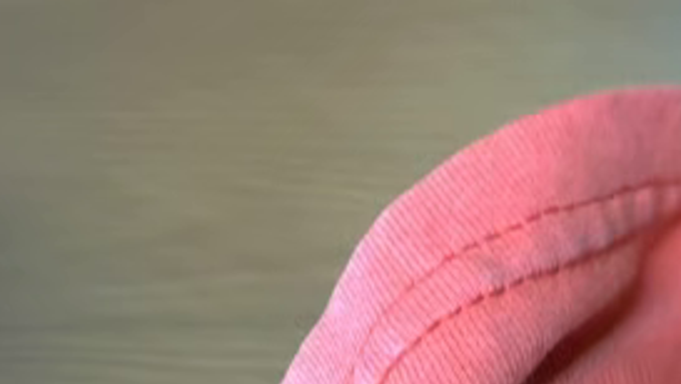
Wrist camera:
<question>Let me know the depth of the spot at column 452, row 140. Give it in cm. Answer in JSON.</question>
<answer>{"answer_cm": 25.5}</answer>
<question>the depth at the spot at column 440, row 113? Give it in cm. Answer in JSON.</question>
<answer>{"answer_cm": 25.9}</answer>
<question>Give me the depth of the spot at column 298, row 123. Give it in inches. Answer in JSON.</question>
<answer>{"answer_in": 11.6}</answer>
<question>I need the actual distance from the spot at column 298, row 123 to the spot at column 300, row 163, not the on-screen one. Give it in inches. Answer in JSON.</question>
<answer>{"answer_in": 0.6}</answer>
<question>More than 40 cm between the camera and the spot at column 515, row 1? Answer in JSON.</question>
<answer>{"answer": false}</answer>
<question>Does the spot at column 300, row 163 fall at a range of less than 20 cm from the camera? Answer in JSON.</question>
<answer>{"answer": false}</answer>
